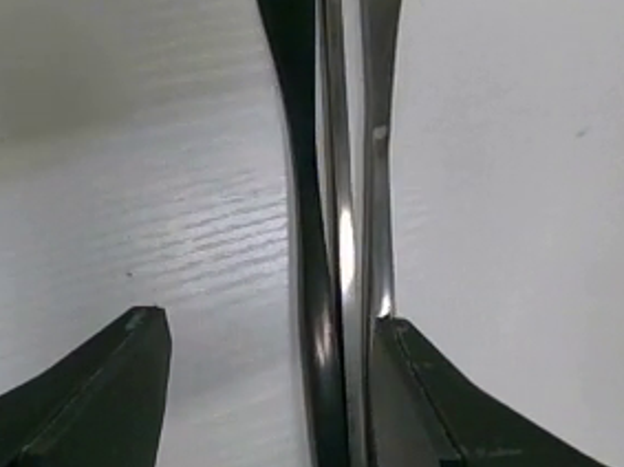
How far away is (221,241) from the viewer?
7.97 inches

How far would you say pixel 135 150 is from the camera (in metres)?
0.184

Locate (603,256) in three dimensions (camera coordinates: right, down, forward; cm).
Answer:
(9.1, 0.7, 27.3)

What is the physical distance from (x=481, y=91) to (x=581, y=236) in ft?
0.217

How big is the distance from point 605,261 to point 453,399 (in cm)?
18.9

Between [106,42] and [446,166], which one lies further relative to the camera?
[446,166]

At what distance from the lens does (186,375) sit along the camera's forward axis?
0.691 ft

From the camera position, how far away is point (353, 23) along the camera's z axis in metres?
0.199

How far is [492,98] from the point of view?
22.8cm

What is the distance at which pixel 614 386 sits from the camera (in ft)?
0.984

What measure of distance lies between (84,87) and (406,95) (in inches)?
3.15

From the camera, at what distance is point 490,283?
0.825ft

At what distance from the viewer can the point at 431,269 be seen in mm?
238

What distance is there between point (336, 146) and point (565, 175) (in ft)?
0.267

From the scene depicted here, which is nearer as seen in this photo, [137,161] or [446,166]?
[137,161]

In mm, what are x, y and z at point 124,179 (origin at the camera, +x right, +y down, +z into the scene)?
(-40, -12, 185)

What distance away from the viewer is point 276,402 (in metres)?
0.227

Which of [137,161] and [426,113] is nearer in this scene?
[137,161]

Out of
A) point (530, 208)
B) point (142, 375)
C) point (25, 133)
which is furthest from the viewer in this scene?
point (530, 208)

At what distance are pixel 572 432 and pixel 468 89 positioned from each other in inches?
5.45

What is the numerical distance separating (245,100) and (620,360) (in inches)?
6.89

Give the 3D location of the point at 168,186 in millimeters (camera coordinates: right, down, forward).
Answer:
(-32, -10, 191)

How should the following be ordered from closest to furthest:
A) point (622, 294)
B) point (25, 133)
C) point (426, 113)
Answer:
point (25, 133) → point (426, 113) → point (622, 294)
